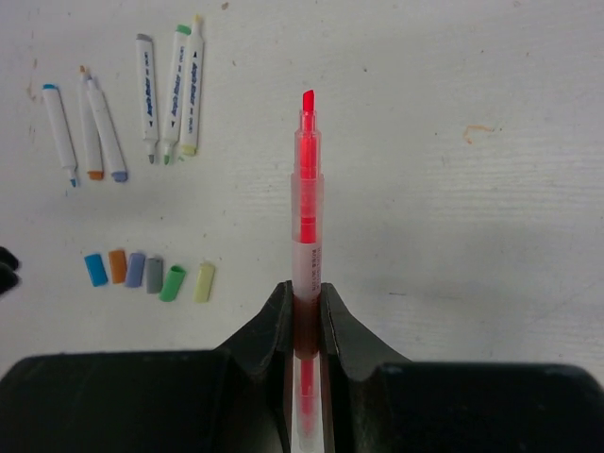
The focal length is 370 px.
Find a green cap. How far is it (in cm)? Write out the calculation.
Position in the image: (175, 277)
Edges: (165, 301), (180, 266)
Apparent size = √((180 - 165)² + (301 - 266)²) = 38 px
Actual size ≈ 3.3 cm
Distance from the camera = focal length × actual size / apparent size = 370 × 3.3 / 38 = 32.1 cm
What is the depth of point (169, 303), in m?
0.321
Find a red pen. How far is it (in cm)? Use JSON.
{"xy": [307, 176], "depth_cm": 11.0}
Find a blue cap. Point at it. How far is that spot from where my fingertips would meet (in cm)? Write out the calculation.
Where the fingertips would meet: pixel (306, 277), depth ≈ 14.9 cm
Blue cap: pixel (92, 261), depth ≈ 35.4 cm
Ahead = object depth - fingertip depth = 35.4 - 14.9 = 20.5 cm
Right of the fingertips ≈ -20.7 cm
Down from the fingertips ≈ 1.0 cm
Straight-line distance = √(ahead² + right² + down²) = √(20.5² + (-20.7)² + 1.0²) = 29.2 cm
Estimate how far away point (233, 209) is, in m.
0.290
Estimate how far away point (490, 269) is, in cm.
21.4
